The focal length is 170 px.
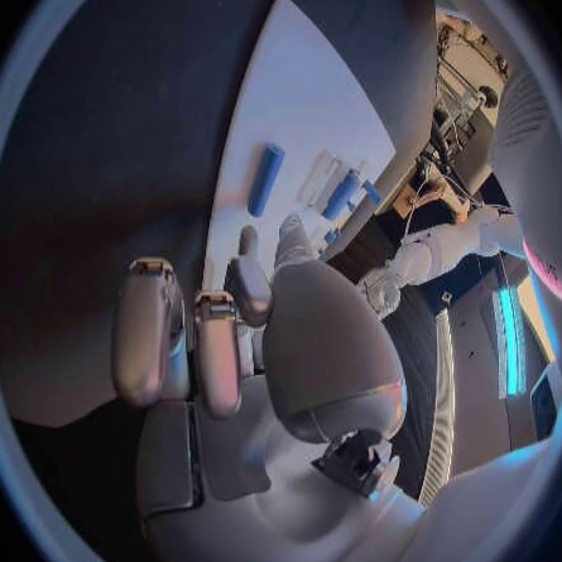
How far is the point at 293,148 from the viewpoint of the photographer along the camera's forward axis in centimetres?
12.7

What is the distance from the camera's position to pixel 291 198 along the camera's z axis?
7.18 inches

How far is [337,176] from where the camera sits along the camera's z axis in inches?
6.91

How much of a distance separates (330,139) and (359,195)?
20.5cm

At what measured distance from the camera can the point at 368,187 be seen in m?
0.269

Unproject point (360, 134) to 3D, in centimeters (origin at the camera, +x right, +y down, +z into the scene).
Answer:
(9.9, -14.4, 16.5)

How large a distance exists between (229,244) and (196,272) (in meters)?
0.044

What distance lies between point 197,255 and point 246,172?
3.19 inches

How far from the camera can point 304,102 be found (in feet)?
0.320

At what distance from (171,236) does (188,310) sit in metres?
0.123

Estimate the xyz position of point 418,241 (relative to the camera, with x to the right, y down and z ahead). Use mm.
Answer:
(369, -81, 361)

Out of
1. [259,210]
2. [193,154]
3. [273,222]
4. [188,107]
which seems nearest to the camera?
[188,107]

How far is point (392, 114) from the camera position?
169mm

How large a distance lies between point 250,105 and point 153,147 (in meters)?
0.059

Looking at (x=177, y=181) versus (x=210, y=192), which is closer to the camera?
(x=177, y=181)

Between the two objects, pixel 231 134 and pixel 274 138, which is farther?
pixel 274 138

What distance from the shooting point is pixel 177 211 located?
0.341ft

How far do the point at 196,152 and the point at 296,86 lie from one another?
7.4 centimetres

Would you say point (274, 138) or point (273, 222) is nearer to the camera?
point (274, 138)

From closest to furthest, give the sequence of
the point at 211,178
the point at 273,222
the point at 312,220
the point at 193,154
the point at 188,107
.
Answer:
the point at 188,107
the point at 193,154
the point at 211,178
the point at 273,222
the point at 312,220

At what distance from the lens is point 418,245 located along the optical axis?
35.0cm

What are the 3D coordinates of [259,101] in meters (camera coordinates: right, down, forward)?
(-0.013, -0.087, 0.080)

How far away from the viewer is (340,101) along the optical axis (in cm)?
11.2
